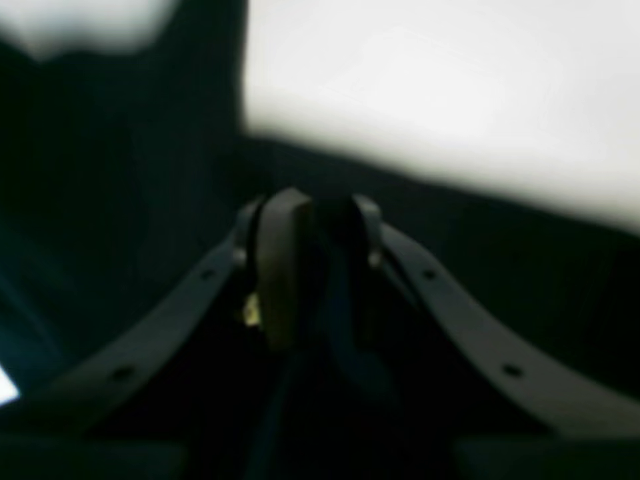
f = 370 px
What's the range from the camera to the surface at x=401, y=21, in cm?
14.2 cm

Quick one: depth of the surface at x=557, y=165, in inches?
5.2 in

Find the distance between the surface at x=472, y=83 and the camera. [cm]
13.7 cm

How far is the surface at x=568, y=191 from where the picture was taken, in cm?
13.0 cm

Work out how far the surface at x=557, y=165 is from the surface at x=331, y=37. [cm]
10.0 cm

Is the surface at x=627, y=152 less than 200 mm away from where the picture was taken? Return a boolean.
true

